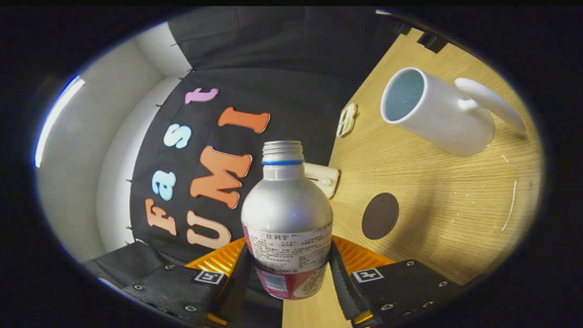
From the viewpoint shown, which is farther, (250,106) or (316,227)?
(250,106)

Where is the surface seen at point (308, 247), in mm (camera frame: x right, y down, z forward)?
(11, 59, 96)

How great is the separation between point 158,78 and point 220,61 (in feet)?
3.71

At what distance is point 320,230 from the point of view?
0.10 metres

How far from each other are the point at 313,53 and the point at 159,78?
1739 millimetres

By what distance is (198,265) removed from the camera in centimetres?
8.0

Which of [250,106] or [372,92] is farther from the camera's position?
[250,106]

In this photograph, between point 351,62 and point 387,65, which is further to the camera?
point 351,62

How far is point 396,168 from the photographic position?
274 mm

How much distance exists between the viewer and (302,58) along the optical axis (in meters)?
0.83

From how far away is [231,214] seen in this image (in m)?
0.87

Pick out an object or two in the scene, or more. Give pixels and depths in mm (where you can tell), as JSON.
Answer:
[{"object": "bottle", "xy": [287, 217], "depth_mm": 94}, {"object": "round dark coaster", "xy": [380, 216], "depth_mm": 278}, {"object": "table", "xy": [439, 201]}, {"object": "white cup", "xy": [439, 116]}, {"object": "small white box", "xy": [323, 179], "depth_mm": 576}]

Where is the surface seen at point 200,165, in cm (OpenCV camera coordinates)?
(-51.9, -0.1, 90.3)

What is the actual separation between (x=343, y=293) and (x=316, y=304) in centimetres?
41.0

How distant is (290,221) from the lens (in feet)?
0.31

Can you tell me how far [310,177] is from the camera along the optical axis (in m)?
0.59

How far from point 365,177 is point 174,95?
1.34m

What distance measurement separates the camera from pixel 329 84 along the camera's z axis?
955mm
